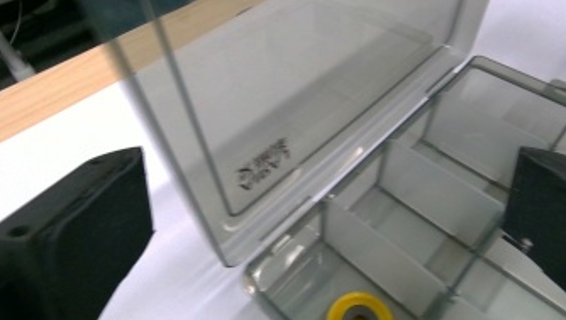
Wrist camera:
1. how far away is the spot at (7, 63) from the camera in this shot
Tell me briefly.
I'd say 141.9 cm.
2. Next, the distance between the spot at (441, 275) and the spot at (185, 273). Tell me briefly.
~13.1 cm
3. From the camera, how far is the spot at (185, 273)? Tell me briefly.
The camera is 19.5 cm from the spot at (185, 273).
4. For the log: distance between the spot at (94, 126) and the spot at (80, 48)? Tell me briefly.
~152.9 cm
5. What's the range from the camera to the spot at (80, 48)? Tell me briefly.
Looks like 156.0 cm.
6. In this picture, how far from the camera is the spot at (441, 275)? Tell me briefly.
It's 18.1 cm away.
7. How far apart, point to point, are the spot at (75, 180) and the spot at (477, 237)? Tell me briefly.
I'd say 17.7 cm.
8. The spot at (477, 237) and the spot at (75, 180): which of them is farther from the lens? Tell me briefly.
The spot at (477, 237) is further away.
